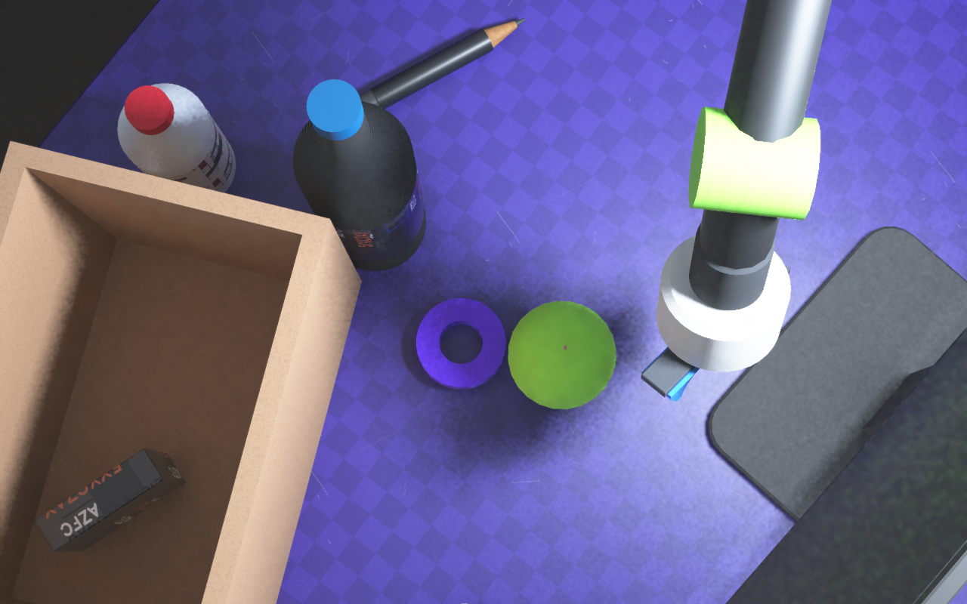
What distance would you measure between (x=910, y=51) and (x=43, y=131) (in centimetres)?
100.4

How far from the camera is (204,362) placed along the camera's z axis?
105.9cm

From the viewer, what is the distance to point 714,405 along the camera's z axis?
3.465 feet

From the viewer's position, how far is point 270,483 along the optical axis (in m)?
0.87

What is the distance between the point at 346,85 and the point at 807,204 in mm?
259

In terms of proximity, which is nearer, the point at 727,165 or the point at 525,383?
the point at 727,165

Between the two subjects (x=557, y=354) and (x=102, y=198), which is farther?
(x=557, y=354)

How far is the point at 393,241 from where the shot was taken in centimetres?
98.7

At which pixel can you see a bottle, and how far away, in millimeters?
[175, 137], 958 millimeters

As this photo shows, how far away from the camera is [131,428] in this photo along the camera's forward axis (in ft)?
3.45

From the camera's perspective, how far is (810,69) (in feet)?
2.26

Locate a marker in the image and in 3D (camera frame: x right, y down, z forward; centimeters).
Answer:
[438,65], at (-3.4, -17.9, 107.8)

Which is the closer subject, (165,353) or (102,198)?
(102,198)

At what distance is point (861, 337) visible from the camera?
1.05 m

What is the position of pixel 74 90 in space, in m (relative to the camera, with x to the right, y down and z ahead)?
(-0.474, -0.245, 1.652)

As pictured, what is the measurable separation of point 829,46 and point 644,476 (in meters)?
0.36

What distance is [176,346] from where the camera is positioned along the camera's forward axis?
3.482 feet

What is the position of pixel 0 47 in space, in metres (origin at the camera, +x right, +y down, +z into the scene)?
(-0.489, -0.257, 1.444)

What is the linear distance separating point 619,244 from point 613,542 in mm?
222
